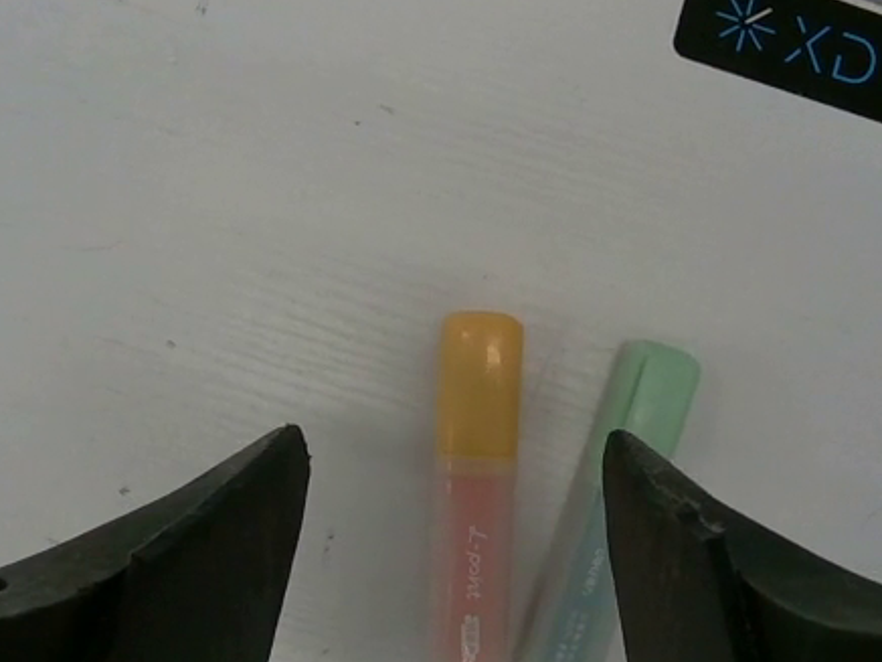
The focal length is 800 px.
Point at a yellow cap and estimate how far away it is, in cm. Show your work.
Position in the image: (478, 405)
Opposite edges: (476, 455), (483, 312)
Apparent size = sqrt((483 - 476)^2 + (455 - 312)^2) = 143 px
Actual size: about 4.1 cm
Distance from the camera = focal length * actual size / apparent size = 800 * 4.1 / 143 = 22.9 cm
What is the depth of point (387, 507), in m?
0.24
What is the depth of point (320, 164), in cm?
24.0
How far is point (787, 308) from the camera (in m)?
0.25
